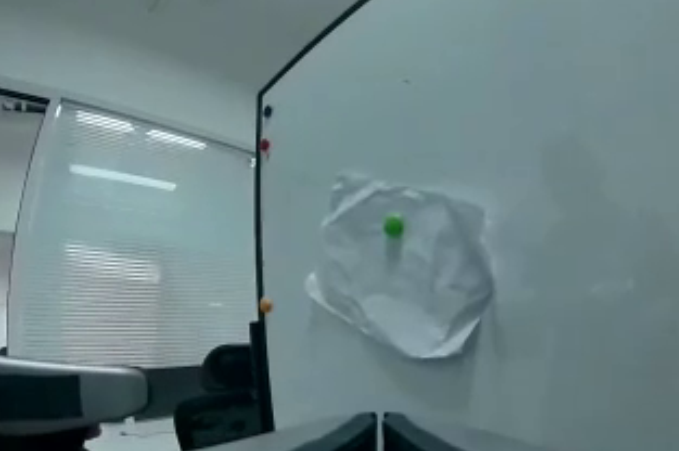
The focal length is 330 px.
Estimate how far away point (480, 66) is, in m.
0.38
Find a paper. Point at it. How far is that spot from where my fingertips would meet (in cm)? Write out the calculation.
Where the fingertips would meet: pixel (357, 408), depth ~ 10.7 cm
Paper: pixel (402, 267), depth ~ 42.7 cm
Forward = object depth - fingertip depth = 42.7 - 10.7 = 32.0 cm
Right of the fingertips ~ 4.0 cm
Down from the fingertips ~ -3.5 cm
Distance = sqrt(forward**2 + right**2 + down**2) = sqrt(32.0**2 + 4.0**2 + (-3.5)**2) = 32.4 cm
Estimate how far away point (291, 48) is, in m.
2.65
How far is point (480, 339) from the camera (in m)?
0.35
